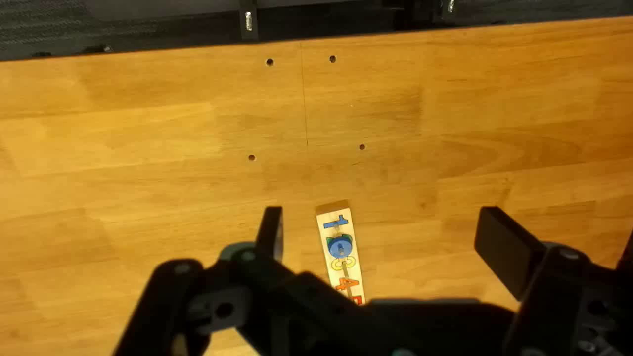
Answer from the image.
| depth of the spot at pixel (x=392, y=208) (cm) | 58.0 |
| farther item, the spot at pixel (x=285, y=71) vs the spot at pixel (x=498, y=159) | spot at pixel (x=498, y=159) |
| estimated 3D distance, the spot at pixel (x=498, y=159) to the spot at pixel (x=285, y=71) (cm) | 35.4 |
